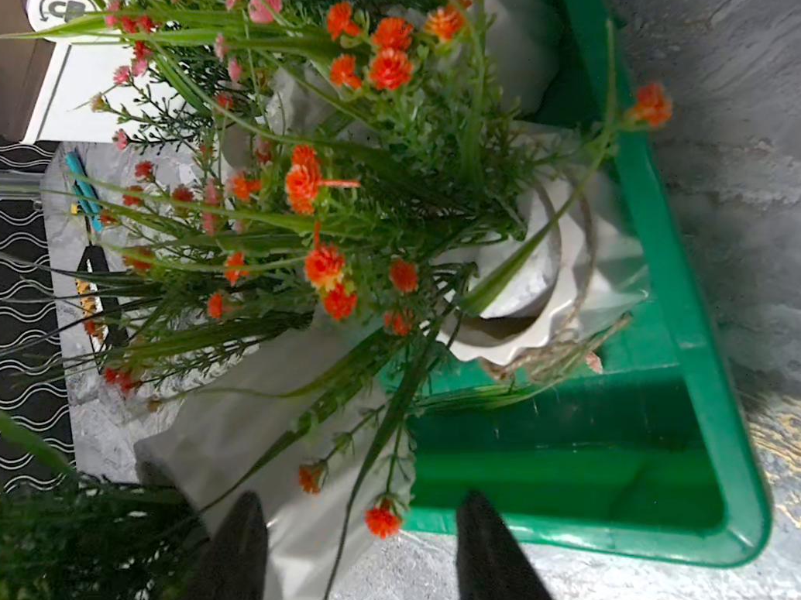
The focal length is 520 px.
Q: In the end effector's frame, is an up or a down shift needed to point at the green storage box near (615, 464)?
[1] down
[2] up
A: [1]
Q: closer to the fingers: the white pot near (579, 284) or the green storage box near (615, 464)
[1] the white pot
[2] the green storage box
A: [1]
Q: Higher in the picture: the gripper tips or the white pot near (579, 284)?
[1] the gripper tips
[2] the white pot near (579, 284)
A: [2]
